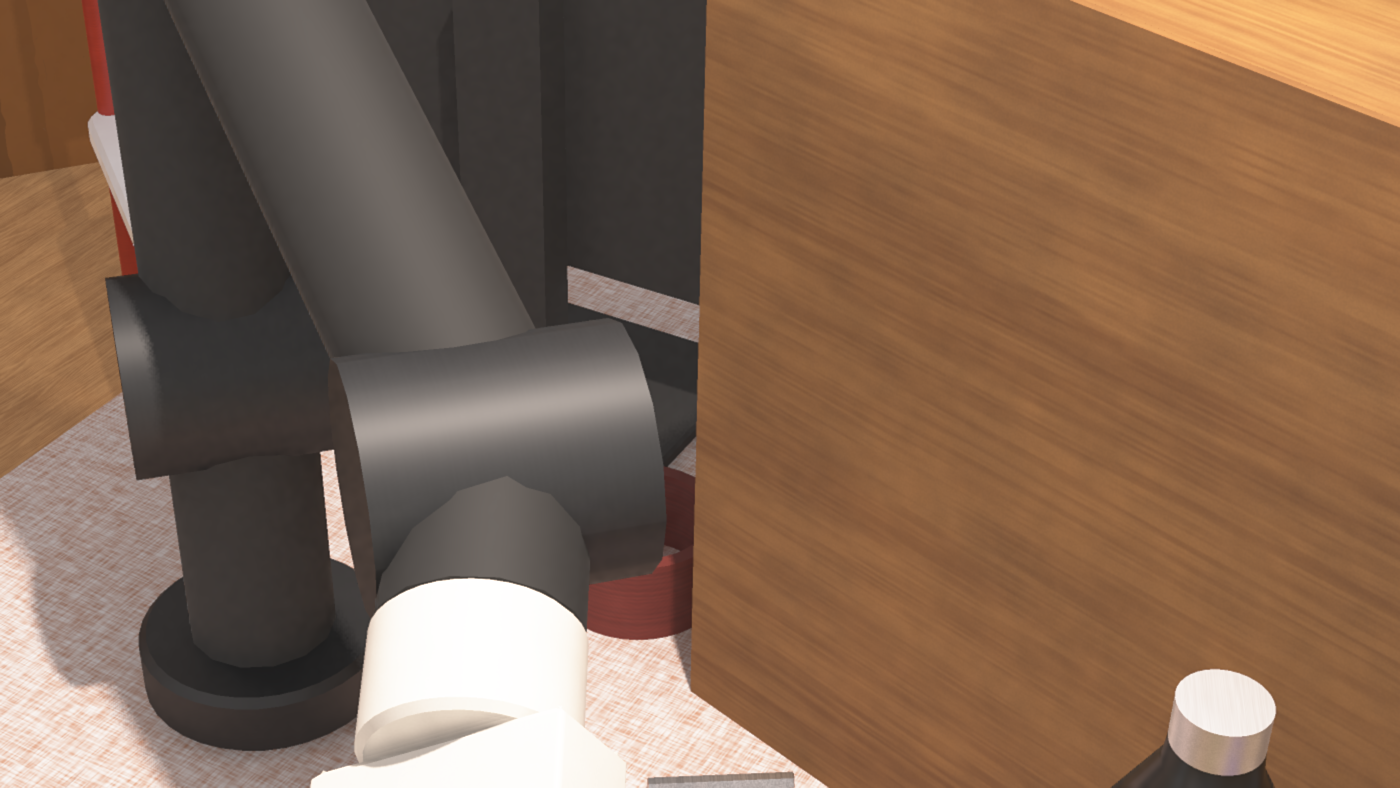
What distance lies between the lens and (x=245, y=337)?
0.99 m

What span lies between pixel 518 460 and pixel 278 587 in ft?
1.15

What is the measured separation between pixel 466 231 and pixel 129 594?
464 mm

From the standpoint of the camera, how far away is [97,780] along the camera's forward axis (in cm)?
107.0

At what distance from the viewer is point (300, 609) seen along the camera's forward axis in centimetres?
107.9

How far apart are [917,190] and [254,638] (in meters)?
0.42

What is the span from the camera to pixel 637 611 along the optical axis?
115.3cm

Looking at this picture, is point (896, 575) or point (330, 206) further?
point (896, 575)

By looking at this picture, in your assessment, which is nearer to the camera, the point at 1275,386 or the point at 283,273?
the point at 1275,386

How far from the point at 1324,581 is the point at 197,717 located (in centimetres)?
55.4

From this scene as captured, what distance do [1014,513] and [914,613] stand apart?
9.3 centimetres

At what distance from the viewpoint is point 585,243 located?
127.2 cm

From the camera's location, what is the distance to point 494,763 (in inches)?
27.10

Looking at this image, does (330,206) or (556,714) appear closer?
(556,714)

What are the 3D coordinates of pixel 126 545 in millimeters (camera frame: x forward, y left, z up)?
(1221, 316, -84)

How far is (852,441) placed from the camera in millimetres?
961

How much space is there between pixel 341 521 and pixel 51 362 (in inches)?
73.64

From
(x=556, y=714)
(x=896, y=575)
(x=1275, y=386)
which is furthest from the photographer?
(x=896, y=575)

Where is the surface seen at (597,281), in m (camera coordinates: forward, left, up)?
(1.462, 0.068, 0.074)

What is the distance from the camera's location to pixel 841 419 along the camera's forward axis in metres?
0.96

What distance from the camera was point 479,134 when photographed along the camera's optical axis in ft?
4.05

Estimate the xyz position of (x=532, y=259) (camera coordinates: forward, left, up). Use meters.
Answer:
(1.262, 0.095, 0.077)

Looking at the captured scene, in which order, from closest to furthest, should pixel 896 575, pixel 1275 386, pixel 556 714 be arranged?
1. pixel 556 714
2. pixel 1275 386
3. pixel 896 575
